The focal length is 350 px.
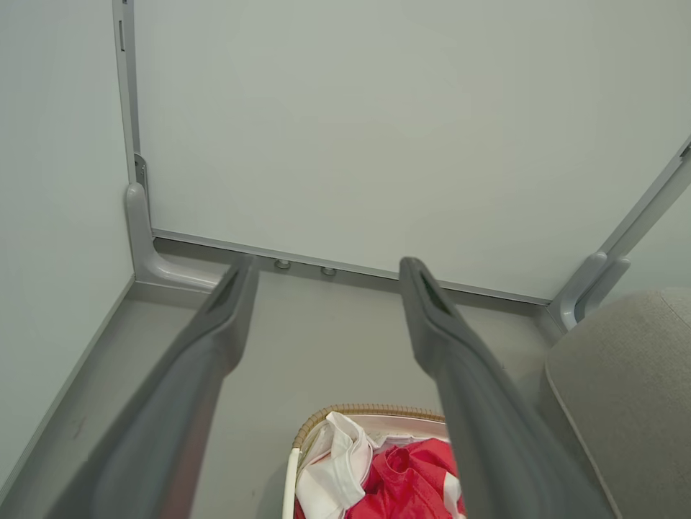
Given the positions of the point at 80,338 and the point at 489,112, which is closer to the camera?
the point at 80,338

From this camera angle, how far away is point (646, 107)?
601 millimetres

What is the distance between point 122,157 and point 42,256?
0.19 meters

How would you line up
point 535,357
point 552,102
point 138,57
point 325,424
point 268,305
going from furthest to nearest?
1. point 535,357
2. point 268,305
3. point 552,102
4. point 138,57
5. point 325,424

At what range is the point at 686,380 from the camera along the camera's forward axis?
43.5 centimetres

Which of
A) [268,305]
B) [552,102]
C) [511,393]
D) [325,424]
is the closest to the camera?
[511,393]

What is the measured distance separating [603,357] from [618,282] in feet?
1.41

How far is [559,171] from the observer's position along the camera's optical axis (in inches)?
26.28

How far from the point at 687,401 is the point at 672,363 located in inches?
1.92

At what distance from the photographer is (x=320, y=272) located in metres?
0.85

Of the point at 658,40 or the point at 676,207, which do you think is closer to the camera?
the point at 658,40

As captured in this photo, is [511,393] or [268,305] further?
[268,305]

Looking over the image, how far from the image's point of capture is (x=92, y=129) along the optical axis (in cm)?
37.0

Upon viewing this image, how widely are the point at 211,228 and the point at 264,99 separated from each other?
281 millimetres

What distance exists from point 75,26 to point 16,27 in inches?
3.21

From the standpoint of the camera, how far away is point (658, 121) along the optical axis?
2.031 feet

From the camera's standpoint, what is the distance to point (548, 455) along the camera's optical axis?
0.193 feet

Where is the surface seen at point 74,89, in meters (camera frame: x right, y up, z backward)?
(-0.276, 0.174, -0.322)

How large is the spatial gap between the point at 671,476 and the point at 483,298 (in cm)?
56.0

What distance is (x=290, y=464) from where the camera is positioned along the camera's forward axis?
1.179 feet

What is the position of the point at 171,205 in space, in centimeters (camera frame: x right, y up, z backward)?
(-33.7, 10.5, -65.0)

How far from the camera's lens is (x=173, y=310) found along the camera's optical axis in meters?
0.65

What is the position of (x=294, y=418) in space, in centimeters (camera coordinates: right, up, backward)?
(-8.1, -25.6, -56.4)
